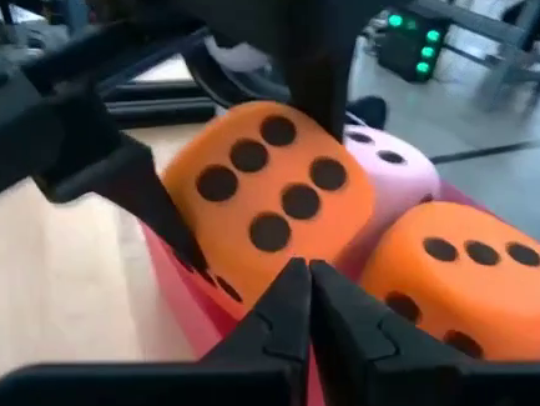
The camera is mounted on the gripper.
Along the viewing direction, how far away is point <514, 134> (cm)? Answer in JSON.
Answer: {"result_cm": 257.9}
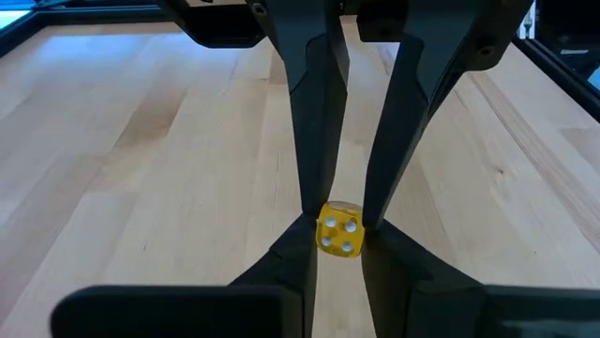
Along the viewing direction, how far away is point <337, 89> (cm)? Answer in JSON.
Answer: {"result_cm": 10.6}
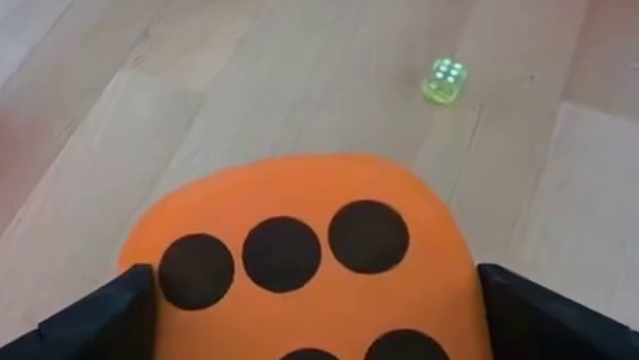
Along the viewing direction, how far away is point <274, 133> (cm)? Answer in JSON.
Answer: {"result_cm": 22.2}
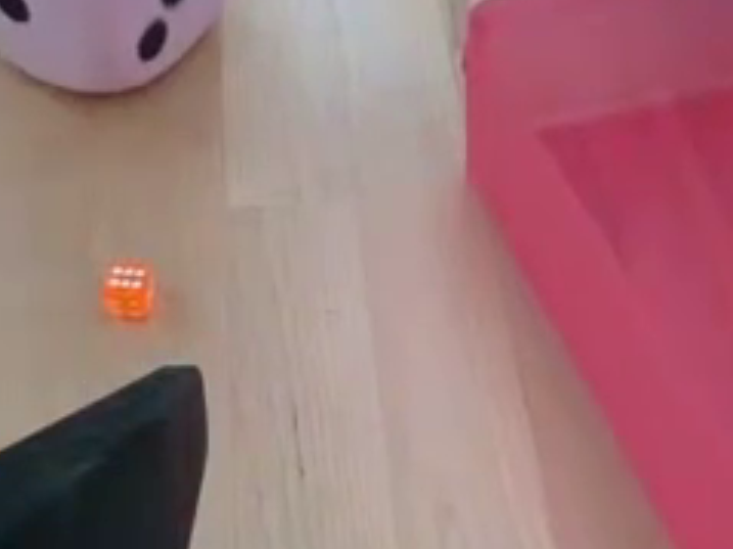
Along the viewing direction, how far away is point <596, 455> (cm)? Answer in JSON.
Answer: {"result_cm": 31.5}
